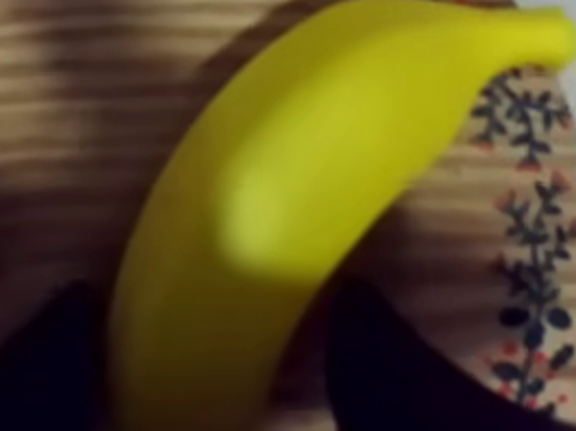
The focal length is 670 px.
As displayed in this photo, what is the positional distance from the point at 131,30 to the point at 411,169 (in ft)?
0.19

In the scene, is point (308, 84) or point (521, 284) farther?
point (521, 284)

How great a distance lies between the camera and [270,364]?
10.6cm

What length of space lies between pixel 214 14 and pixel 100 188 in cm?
4.0

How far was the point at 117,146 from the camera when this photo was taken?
0.12m

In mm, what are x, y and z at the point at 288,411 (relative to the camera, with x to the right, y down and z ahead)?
(0, 44, 145)

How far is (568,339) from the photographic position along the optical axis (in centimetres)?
14.5

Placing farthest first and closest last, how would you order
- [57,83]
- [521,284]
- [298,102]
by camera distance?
[521,284]
[57,83]
[298,102]

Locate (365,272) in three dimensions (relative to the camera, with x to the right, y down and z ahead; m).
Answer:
(0.016, 0.012, 0.136)

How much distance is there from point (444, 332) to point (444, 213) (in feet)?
0.09

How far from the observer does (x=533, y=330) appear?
14.3cm

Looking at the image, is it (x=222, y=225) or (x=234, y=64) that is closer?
(x=222, y=225)

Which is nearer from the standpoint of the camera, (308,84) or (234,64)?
(308,84)

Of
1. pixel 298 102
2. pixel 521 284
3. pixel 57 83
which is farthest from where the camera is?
pixel 521 284

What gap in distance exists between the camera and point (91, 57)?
0.388 feet

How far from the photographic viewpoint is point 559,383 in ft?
0.49

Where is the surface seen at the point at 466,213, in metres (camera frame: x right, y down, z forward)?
(0.037, 0.000, 0.134)

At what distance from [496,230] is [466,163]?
0.054 ft

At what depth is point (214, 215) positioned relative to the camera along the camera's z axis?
0.313ft

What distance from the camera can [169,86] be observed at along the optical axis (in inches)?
4.81

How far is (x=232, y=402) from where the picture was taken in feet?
0.34

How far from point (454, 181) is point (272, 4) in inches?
1.96

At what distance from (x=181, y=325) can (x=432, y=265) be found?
0.06 meters
